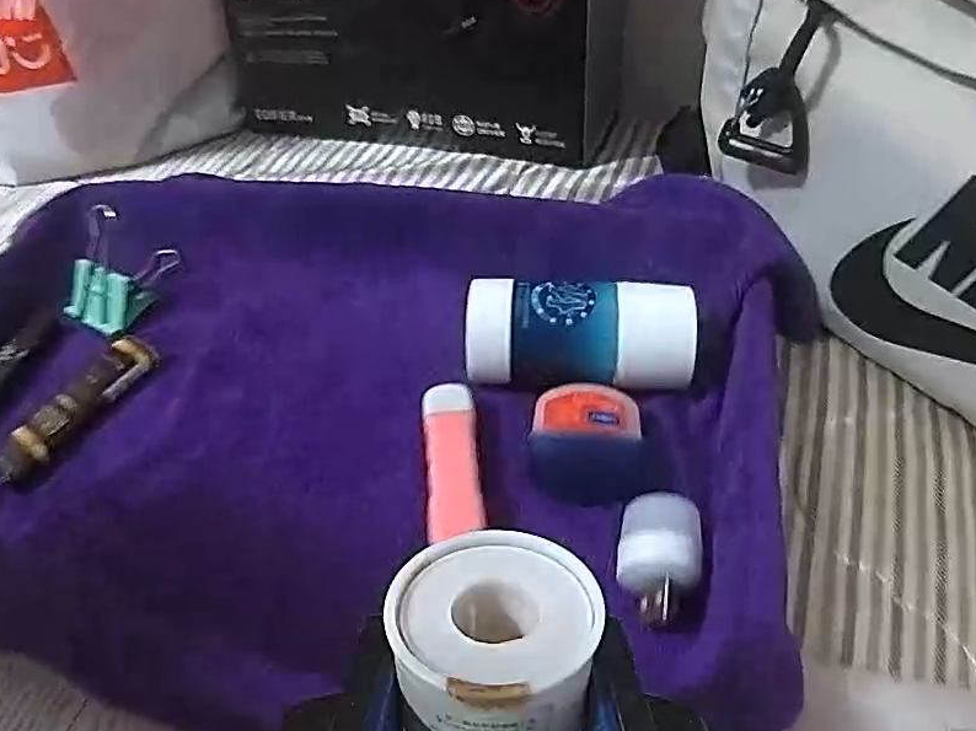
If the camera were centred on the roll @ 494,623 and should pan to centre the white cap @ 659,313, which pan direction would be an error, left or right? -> Left.
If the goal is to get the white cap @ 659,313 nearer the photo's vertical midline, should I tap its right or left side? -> Right.
